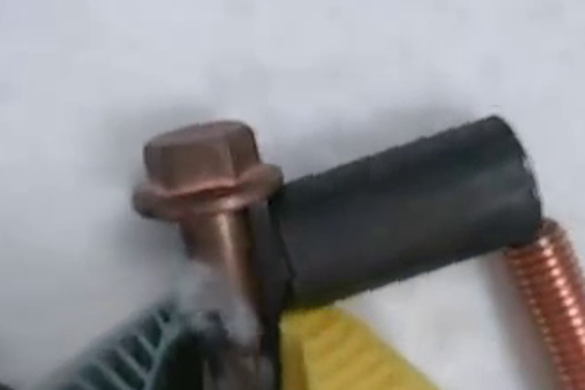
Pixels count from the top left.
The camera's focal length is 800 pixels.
<question>Compute the norm of the vector from the flanged hex-head bolt at pixel (x=205, y=173) to the short black cylindrical sleeve at pixel (x=399, y=207). Round it.</question>
<answer>Straight line: 3 cm.</answer>
<question>will need to grip the short black cylindrical sleeve, how wide is it
Round it.</question>
<answer>Around 2 cm, I'd say.</answer>
<question>Guess how far the short black cylindrical sleeve is from the lens. Round it.</question>
<answer>Close to 11 cm.</answer>
<question>How far is the flanged hex-head bolt from where the picture was taken? Round it.</question>
<answer>11 cm or so.</answer>
<question>Check the length of the short black cylindrical sleeve. Round it.</question>
<answer>Probably 4 cm.</answer>
